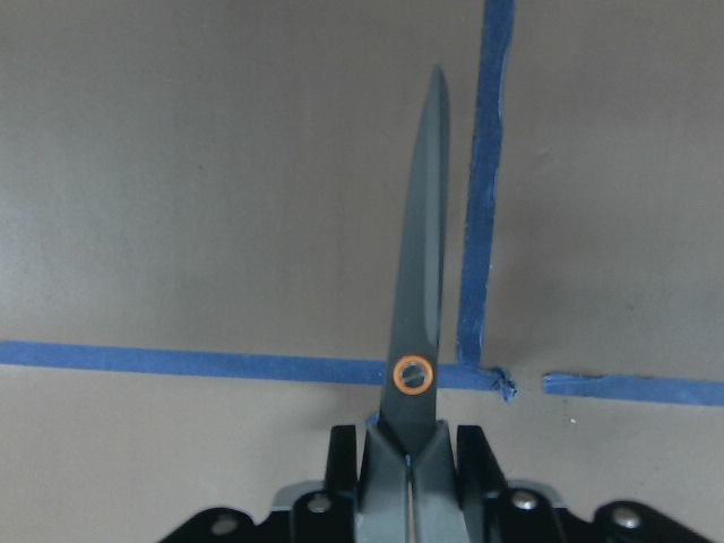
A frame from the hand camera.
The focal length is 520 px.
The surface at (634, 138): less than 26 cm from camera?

Yes

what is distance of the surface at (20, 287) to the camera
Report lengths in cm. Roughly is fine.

Maybe 20 cm.

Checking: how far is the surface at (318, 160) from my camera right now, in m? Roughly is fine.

0.19 m, roughly.

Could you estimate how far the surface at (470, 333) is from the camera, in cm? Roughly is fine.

Roughly 20 cm.

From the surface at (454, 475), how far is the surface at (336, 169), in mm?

roughly 111 mm

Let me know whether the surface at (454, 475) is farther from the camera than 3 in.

Yes

